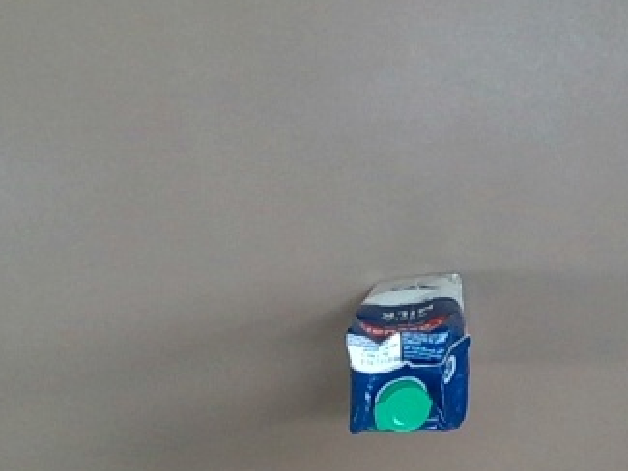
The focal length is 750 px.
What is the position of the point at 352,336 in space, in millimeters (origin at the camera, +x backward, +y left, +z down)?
(-441, -23, 60)

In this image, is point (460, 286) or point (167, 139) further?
point (167, 139)

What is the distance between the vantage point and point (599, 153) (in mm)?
594

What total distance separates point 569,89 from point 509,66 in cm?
5.2

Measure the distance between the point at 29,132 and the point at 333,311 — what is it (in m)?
0.294

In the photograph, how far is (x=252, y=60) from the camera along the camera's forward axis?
0.625 m

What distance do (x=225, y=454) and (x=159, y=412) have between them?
0.069 m

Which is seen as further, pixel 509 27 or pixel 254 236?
pixel 254 236

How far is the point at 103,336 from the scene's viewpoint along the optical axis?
2.195 feet

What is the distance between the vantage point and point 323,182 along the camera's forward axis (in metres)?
0.628

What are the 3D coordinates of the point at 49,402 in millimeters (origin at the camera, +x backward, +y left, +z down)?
(-683, 233, 149)

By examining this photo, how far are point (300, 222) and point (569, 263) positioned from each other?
0.746 feet

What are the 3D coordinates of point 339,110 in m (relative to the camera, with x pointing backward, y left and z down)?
(-0.620, -0.022, -0.101)

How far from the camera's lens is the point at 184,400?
66.6 centimetres

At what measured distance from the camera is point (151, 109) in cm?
64.1

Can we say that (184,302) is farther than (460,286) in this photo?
Yes

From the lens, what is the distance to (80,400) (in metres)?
0.678

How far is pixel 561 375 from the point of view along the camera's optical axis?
61.8 centimetres

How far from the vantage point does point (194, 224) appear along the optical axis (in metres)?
0.647

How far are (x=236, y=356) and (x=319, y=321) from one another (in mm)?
79

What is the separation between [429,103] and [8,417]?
0.462 m
